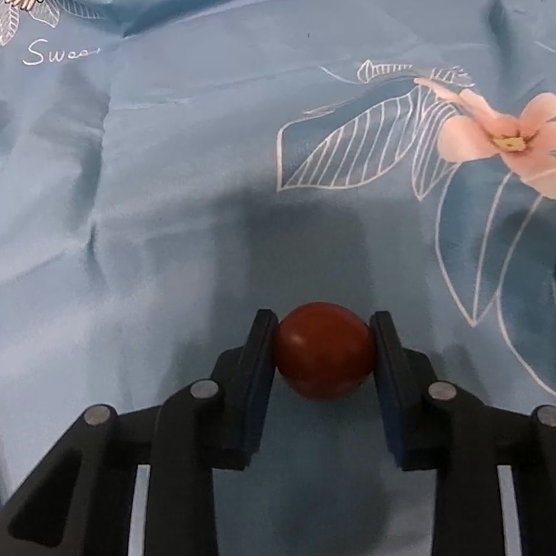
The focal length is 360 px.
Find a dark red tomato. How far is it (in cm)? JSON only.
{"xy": [325, 352], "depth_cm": 9.8}
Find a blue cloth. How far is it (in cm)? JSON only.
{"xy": [164, 141], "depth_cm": 17.3}
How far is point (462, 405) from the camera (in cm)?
7.0
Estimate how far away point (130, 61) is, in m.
0.24
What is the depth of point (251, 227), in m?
0.15
